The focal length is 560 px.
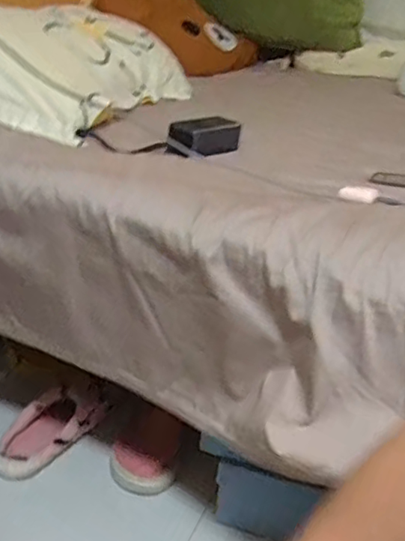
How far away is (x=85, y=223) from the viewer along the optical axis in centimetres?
62.7

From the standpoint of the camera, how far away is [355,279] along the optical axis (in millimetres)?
530

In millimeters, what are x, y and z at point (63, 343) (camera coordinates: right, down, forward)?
(-172, 91, 711)

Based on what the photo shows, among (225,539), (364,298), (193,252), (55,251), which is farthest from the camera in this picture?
(225,539)

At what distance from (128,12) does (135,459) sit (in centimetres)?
111.0

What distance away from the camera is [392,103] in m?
1.356

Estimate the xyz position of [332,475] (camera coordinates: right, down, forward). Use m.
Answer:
(0.114, 0.180, 0.491)

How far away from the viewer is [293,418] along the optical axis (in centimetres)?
55.1

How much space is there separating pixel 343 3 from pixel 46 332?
1.237 m

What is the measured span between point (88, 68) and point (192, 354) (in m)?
0.530

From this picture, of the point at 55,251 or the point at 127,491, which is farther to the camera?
the point at 127,491

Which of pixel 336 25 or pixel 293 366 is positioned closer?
pixel 293 366

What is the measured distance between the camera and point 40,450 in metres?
0.890

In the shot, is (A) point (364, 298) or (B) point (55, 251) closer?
(A) point (364, 298)

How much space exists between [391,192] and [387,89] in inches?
31.81

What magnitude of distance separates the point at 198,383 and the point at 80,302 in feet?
0.561

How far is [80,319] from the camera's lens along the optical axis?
2.258 feet

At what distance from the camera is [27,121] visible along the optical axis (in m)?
0.799

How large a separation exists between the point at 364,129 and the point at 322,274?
837 mm

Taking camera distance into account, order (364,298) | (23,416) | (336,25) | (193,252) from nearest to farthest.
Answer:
(364,298), (193,252), (23,416), (336,25)

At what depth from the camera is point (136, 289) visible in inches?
25.07

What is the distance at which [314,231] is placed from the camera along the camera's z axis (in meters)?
0.558

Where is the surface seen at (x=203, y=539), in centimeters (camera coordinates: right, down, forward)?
(0.2, 36.7, 77.3)
